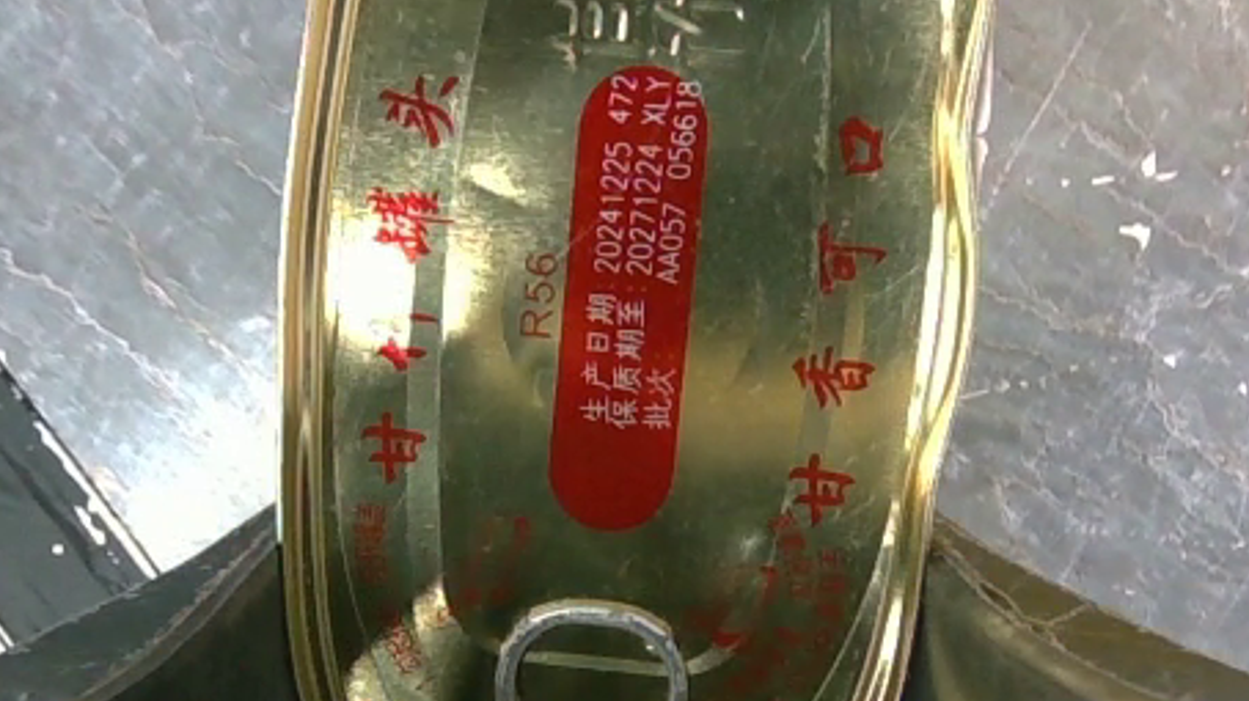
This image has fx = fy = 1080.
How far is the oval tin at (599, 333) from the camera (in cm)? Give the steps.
True size ≈ 7.0 cm
Endpoints: (285, 314), (963, 357)
Apparent size = √((963 - 285)² + (357 - 314)²) = 679 px
Distance = focal length · true size / apparent size = 1080 · 7.0 / 679 = 11.1 cm
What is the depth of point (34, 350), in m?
0.403
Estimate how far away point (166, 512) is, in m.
0.396
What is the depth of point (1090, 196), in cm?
38.2
